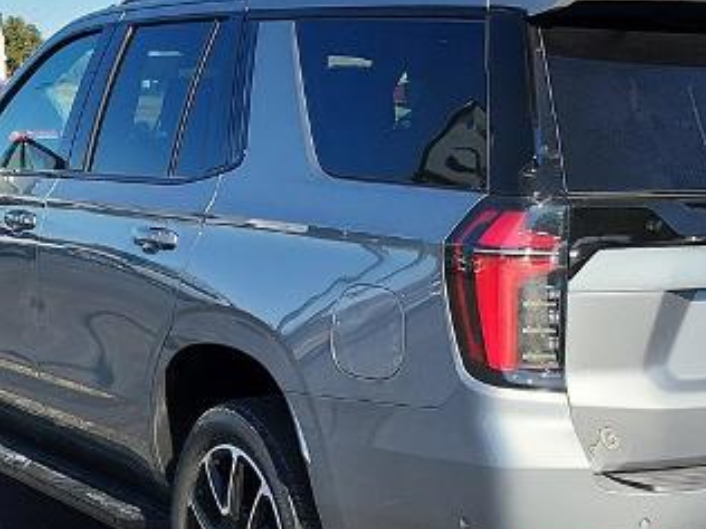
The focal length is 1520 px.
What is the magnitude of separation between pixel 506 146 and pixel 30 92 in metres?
2.80

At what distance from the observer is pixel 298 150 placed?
154 inches

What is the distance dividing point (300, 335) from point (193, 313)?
0.52 meters

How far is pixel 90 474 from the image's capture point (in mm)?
4862

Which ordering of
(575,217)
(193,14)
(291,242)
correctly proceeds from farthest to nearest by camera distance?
(193,14) > (291,242) > (575,217)

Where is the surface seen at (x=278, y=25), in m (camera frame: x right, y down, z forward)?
(-0.20, -0.65, 4.20)

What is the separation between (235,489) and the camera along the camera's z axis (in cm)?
400

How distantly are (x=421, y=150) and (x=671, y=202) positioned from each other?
2.01 ft

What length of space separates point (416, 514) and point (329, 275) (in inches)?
24.3

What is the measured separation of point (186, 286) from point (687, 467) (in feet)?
4.88

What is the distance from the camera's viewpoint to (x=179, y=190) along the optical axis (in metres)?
4.32

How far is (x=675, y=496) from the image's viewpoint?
320 centimetres

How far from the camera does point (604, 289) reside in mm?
3196

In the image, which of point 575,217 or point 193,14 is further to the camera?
point 193,14

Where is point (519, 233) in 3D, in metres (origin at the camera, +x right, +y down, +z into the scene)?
(0.35, -0.07, 3.18)

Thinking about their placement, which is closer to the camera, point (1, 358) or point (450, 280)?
point (450, 280)

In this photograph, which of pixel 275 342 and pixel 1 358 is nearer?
pixel 275 342

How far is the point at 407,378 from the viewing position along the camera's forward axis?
3.33 metres

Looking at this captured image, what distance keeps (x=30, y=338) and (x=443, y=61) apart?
209 cm

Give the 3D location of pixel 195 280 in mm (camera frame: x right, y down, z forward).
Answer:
(-416, 42, 4069)

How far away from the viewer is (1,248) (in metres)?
5.28

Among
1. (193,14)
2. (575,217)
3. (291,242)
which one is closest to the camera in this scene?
(575,217)

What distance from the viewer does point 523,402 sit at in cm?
316
